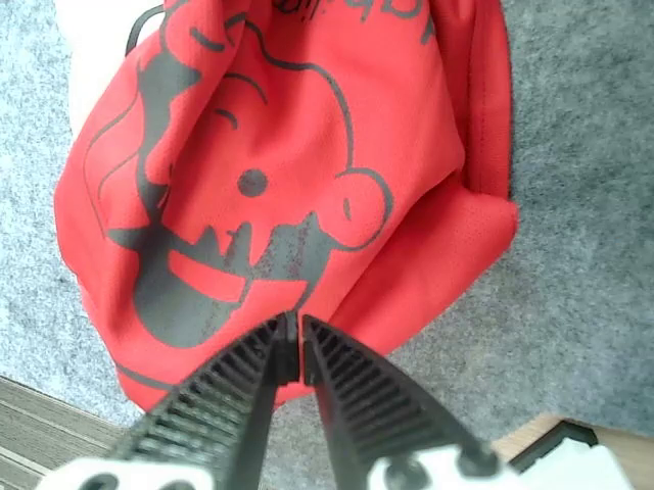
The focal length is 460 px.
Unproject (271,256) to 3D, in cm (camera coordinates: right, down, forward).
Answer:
(-1.8, 0.3, 15.2)

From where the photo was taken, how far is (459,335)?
21.6cm

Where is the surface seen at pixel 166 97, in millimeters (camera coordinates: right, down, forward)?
(-46, -43, 135)

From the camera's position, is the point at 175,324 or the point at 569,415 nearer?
the point at 175,324

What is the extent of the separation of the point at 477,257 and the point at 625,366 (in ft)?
0.307

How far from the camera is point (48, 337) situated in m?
0.285

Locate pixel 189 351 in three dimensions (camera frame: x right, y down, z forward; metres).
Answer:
(-0.046, 0.035, 0.155)

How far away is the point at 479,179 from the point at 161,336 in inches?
5.58

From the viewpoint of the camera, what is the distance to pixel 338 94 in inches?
6.00

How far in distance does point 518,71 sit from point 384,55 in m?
0.075

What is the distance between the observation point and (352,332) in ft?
0.546

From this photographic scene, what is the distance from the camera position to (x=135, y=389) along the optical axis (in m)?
0.163

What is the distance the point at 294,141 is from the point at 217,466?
4.02 inches

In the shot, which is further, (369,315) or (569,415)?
(569,415)

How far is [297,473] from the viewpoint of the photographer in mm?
249

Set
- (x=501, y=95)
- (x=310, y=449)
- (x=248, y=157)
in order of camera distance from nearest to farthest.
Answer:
1. (x=248, y=157)
2. (x=501, y=95)
3. (x=310, y=449)

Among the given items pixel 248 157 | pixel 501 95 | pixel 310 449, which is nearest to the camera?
pixel 248 157

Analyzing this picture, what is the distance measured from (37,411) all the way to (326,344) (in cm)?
135.2

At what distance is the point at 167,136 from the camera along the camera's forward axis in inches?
5.36

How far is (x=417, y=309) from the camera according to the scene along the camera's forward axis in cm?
16.5

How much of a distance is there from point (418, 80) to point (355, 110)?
23 millimetres

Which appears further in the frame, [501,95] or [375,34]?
[501,95]

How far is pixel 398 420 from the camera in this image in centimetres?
8.6
